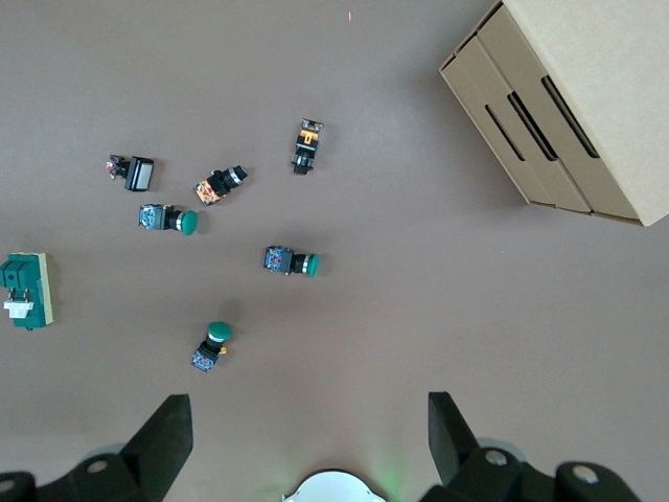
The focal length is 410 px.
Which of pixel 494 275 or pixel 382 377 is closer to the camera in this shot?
pixel 494 275

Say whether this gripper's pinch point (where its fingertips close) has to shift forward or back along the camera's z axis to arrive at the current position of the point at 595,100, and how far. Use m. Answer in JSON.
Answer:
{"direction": "forward", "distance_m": 0.181}

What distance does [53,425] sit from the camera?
71.2 centimetres

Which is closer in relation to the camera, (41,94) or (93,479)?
(93,479)

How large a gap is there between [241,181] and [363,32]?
0.908 feet

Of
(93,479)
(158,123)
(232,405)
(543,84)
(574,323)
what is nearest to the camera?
(93,479)

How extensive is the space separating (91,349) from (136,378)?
0.09m

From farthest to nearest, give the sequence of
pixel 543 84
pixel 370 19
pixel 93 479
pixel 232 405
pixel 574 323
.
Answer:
pixel 232 405
pixel 574 323
pixel 370 19
pixel 543 84
pixel 93 479

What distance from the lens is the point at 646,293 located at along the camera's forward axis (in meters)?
0.63

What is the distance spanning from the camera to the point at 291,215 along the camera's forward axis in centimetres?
62.6

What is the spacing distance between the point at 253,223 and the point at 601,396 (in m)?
0.64

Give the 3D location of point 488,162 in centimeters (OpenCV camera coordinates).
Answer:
(22.6, -13.4, 60.1)

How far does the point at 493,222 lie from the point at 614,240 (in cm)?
18.8

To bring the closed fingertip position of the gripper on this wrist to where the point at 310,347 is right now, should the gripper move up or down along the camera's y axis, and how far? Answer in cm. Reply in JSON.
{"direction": "down", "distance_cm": 9.7}

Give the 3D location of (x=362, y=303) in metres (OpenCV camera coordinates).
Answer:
(0.040, 0.082, 0.652)

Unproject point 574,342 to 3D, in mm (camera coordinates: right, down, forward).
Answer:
(386, 146, 653)

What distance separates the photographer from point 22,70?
23.40 inches

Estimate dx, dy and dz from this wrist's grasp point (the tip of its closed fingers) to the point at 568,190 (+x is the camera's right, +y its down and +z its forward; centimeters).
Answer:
(27.4, -13.0, 29.3)

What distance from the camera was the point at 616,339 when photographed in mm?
650

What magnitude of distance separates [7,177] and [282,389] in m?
0.55

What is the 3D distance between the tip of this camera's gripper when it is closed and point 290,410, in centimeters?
57.4

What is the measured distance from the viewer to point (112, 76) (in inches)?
23.33

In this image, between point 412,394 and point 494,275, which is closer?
point 494,275

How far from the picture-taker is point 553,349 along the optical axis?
0.66 meters

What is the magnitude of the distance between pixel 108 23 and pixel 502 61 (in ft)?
1.79

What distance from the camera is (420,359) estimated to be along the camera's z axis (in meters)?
0.67

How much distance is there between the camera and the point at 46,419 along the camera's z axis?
71.0cm
